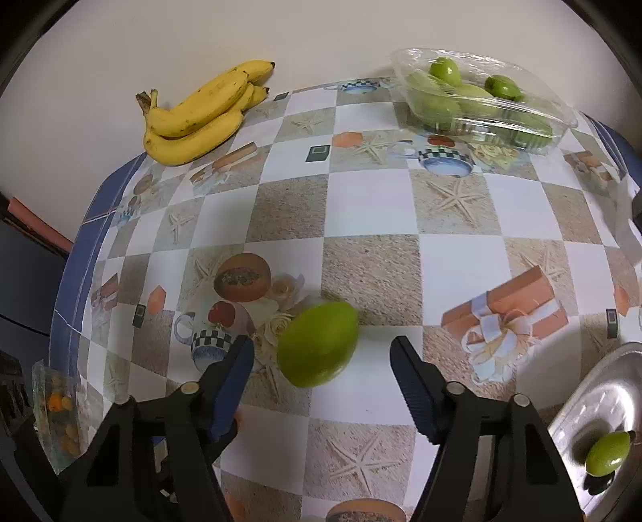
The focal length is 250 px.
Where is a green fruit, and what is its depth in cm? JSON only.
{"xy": [317, 345], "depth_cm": 12.0}
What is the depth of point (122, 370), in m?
0.190
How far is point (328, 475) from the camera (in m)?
0.118
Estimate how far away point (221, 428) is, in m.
0.067
